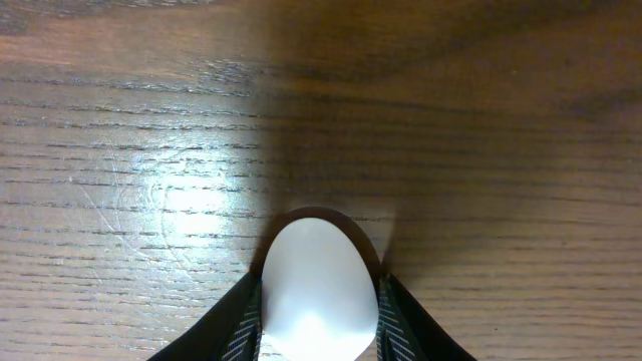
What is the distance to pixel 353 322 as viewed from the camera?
3.67 inches

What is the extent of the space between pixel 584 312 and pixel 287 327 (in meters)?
0.093

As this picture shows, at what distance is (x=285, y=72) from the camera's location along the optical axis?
71 millimetres

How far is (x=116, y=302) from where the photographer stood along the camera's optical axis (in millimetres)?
100

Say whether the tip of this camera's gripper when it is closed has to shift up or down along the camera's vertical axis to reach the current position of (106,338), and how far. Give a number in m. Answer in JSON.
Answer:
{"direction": "down", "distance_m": 0.018}

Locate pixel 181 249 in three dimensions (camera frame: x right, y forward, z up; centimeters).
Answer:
(-3.9, 9.1, -2.0)

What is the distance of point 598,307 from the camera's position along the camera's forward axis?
0.100 metres

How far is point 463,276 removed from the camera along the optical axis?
95 mm

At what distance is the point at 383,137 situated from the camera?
78 millimetres

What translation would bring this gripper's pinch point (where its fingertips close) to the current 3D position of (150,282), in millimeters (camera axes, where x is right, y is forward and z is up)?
(-50, 2, 4)

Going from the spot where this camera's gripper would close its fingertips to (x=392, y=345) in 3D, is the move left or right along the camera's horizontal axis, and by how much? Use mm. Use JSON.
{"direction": "right", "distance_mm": 19}

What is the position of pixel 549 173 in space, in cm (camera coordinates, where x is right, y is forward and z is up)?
(5.8, 8.1, 0.1)

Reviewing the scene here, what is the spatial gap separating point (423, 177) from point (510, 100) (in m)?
0.026

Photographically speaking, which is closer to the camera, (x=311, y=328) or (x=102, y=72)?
(x=102, y=72)

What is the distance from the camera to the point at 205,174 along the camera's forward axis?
82 mm

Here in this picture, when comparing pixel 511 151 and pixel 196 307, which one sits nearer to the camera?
pixel 511 151

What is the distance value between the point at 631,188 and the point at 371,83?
73mm

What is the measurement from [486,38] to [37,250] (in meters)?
0.128

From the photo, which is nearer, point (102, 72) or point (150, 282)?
point (102, 72)

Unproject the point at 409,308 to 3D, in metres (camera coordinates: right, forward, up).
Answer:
(0.021, 0.074, -0.029)

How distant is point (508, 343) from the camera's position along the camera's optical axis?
0.107 metres

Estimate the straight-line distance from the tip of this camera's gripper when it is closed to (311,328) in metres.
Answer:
0.009

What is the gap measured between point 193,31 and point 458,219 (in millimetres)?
79

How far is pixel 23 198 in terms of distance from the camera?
85 millimetres

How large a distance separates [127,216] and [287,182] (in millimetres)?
44
